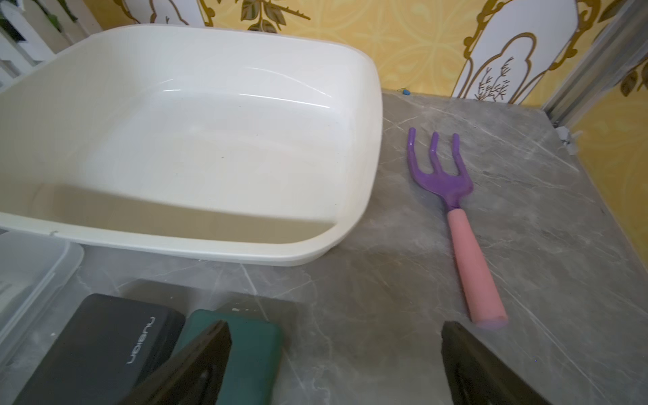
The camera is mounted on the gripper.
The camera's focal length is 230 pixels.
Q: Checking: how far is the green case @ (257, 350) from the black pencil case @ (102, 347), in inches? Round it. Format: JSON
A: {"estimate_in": 4}
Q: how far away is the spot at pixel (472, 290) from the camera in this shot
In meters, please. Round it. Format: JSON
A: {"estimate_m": 0.20}
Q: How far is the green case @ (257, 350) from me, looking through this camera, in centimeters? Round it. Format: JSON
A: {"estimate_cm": 16}
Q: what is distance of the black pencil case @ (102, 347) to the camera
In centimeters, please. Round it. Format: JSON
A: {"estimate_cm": 16}
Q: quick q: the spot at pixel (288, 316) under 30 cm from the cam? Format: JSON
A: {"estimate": true}
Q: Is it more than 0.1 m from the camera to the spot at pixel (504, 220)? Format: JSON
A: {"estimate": true}
